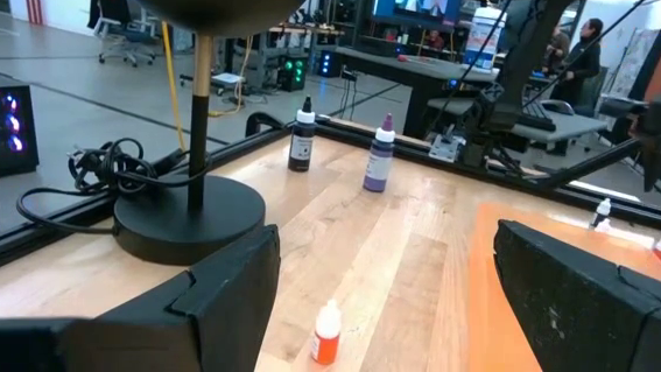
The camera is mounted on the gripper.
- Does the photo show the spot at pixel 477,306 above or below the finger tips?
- Below
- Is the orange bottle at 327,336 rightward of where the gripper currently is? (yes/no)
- No
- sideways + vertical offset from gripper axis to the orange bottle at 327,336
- Left: 2.7 cm, down: 15.4 cm
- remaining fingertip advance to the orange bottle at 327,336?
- 11.7 cm
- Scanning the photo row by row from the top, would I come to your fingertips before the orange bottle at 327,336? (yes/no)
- Yes
